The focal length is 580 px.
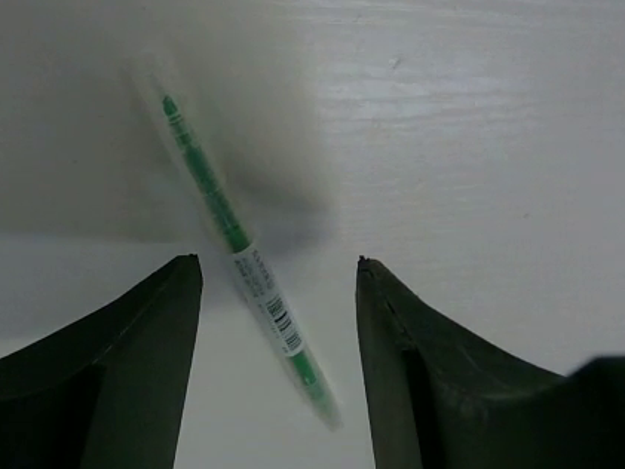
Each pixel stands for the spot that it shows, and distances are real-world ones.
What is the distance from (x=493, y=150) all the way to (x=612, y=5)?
45 mm

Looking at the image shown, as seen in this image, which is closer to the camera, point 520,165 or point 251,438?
point 520,165

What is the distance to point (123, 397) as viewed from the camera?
0.293ft

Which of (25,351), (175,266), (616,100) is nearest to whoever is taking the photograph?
(25,351)

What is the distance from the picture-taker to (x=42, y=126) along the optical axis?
127 millimetres

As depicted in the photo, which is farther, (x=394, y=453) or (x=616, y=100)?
(x=616, y=100)

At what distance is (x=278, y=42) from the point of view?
0.13m

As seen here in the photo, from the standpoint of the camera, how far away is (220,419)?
211 mm

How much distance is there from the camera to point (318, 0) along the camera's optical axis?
12.3 centimetres

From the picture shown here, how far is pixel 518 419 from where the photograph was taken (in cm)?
4.5

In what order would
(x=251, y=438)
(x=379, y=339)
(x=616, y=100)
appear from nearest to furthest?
(x=379, y=339) → (x=616, y=100) → (x=251, y=438)

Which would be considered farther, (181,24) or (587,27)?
(587,27)

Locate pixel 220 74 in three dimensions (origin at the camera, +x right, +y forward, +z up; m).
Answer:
(-0.021, 0.129, 0.036)

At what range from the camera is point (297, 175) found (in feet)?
0.49

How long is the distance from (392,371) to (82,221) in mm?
91

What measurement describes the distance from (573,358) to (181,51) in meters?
0.20

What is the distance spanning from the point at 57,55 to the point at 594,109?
13.7cm

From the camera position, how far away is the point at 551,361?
0.769ft

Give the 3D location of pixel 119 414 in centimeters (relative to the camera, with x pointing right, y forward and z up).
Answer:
(-2.9, 8.7, -2.7)

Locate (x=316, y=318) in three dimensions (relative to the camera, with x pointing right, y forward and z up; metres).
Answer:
(0.001, 0.188, -0.026)

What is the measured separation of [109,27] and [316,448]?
7.14 inches

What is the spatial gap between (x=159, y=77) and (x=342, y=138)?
1.87 inches

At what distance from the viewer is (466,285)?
0.19 meters
